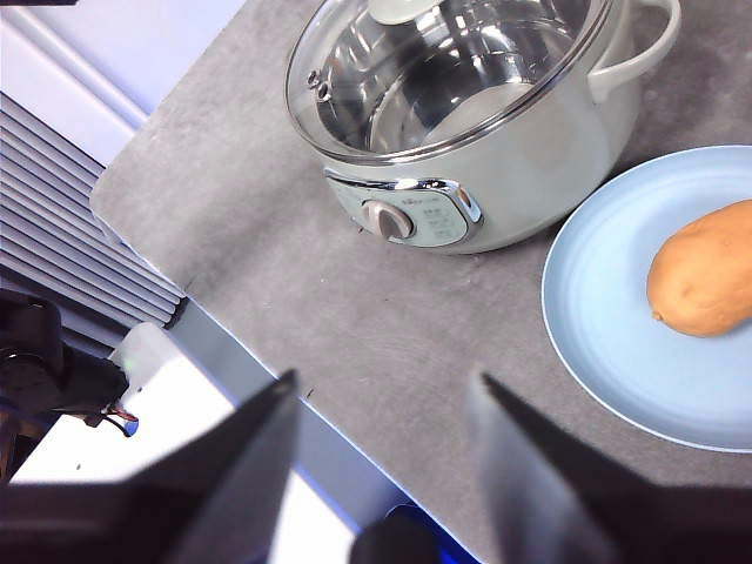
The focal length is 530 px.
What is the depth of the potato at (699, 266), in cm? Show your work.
True size ~ 6.7 cm
Edges: (699, 219), (699, 335)
Size in pixels = 335 - 219 = 116 px
Distance = focal length * true size / size in pixels = 530 * 6.7 / 116 = 30.6 cm
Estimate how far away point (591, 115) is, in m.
0.331
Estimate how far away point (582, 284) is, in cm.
37.1
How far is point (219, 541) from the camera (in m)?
0.081
